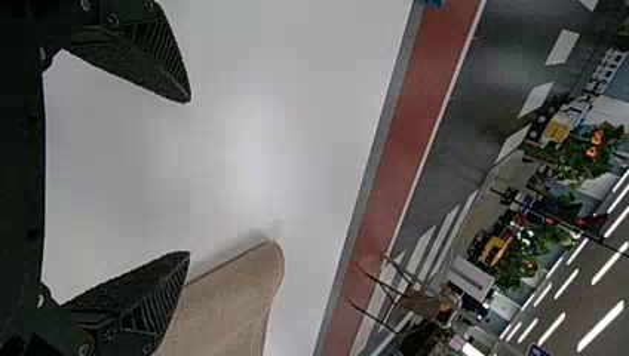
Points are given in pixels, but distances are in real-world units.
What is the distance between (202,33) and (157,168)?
4.42 inches

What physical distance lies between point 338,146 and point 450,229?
6.017 meters

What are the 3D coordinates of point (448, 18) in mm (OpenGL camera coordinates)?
(923, 1090, -2195)

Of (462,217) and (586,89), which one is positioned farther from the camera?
(586,89)

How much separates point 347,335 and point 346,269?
1876 millimetres

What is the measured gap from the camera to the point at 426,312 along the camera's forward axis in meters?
3.606

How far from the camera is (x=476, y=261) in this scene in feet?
27.647

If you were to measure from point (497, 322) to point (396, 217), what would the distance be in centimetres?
840.8

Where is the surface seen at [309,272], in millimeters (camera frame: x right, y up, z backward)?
(-9, -164, -552)

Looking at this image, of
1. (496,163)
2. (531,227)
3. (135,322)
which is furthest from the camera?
(531,227)

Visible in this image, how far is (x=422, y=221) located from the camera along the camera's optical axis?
165.98 inches

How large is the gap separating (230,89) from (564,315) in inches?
362.41

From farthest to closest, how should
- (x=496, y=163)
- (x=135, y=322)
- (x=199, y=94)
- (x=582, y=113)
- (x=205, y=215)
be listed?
1. (x=582, y=113)
2. (x=496, y=163)
3. (x=205, y=215)
4. (x=199, y=94)
5. (x=135, y=322)

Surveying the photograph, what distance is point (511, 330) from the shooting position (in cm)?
907.9

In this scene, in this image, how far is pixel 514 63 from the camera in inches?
152.31

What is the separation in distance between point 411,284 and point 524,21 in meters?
3.128

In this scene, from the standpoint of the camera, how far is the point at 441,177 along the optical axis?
3.932m

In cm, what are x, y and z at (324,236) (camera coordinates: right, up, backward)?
(1.6, -9.8, -52.8)

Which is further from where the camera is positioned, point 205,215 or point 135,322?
point 205,215

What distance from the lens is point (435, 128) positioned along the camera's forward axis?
9.843 feet

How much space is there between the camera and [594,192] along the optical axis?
29.035 ft

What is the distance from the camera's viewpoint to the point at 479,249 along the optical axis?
8.535 m

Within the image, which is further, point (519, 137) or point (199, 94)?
point (519, 137)
